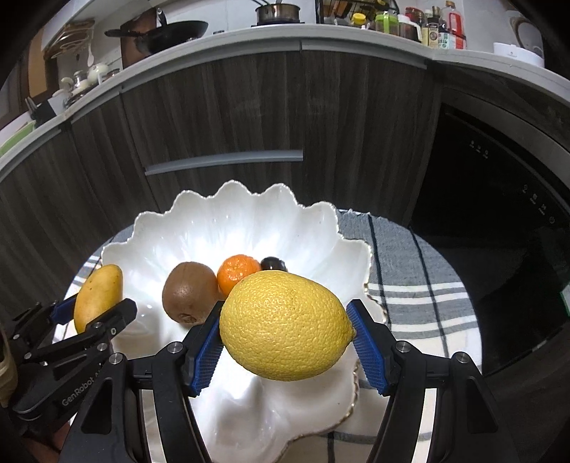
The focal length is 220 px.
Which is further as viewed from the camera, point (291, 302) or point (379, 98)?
point (379, 98)

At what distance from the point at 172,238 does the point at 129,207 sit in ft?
2.597

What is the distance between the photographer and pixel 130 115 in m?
0.496

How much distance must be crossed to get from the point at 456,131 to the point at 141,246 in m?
0.687

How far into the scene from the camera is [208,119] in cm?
54.3

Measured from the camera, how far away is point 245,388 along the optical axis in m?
0.154

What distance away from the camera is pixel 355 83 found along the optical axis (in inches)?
17.69

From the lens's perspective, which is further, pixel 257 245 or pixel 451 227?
pixel 451 227

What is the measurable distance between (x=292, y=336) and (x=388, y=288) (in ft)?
0.592

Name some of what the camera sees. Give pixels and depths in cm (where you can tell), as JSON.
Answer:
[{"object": "mango", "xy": [99, 301]}, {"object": "yellow lemon", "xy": [285, 326], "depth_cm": 8.3}, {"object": "grey-and-white checked cloth", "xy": [417, 296], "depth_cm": 21.3}, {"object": "black appliance", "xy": [499, 199]}]

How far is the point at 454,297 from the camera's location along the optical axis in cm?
20.3

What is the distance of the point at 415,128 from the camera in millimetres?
511

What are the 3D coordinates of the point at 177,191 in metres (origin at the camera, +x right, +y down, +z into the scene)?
(-0.414, -0.202, 0.726)

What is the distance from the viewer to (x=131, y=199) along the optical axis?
749mm

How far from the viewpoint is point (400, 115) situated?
0.492m

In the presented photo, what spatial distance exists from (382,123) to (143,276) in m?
0.664

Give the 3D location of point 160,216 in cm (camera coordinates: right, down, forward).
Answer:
(-15.8, -3.7, 23.8)

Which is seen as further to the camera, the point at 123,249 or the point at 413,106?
the point at 413,106
